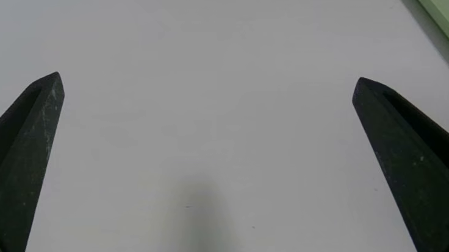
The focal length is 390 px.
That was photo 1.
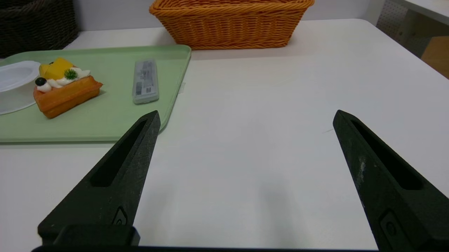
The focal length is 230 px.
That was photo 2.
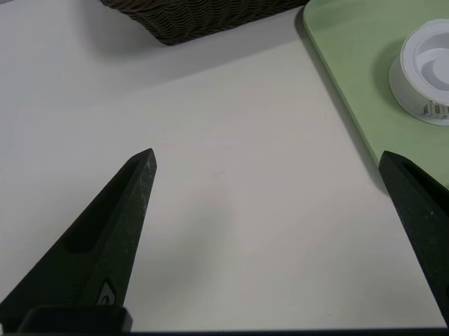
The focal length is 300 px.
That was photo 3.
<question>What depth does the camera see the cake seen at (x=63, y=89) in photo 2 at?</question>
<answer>12.0 inches</answer>
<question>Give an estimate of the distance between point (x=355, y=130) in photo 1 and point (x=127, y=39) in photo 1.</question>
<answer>6.7 inches</answer>
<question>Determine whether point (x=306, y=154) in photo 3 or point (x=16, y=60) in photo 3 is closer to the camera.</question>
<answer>Point (x=306, y=154) in photo 3</answer>
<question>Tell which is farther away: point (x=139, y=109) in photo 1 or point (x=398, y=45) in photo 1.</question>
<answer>Point (x=398, y=45) in photo 1</answer>
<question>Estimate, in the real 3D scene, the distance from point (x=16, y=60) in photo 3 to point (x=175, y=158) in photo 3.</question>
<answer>10.4 inches</answer>
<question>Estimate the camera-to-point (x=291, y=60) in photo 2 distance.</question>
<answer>15.8 inches</answer>
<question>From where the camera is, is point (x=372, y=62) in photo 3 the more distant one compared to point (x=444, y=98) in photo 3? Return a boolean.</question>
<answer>True</answer>
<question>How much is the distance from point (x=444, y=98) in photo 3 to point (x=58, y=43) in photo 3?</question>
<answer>17.9 inches</answer>
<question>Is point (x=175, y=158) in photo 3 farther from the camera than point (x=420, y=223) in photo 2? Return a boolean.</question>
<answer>True</answer>
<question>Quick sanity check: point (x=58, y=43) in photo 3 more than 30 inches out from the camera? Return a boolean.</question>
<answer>False</answer>
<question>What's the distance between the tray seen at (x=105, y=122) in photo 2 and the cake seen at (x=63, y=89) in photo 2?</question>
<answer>3.1 inches</answer>
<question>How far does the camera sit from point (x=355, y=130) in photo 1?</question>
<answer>9.8 inches</answer>
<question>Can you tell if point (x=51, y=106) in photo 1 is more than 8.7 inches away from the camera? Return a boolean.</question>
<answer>False</answer>
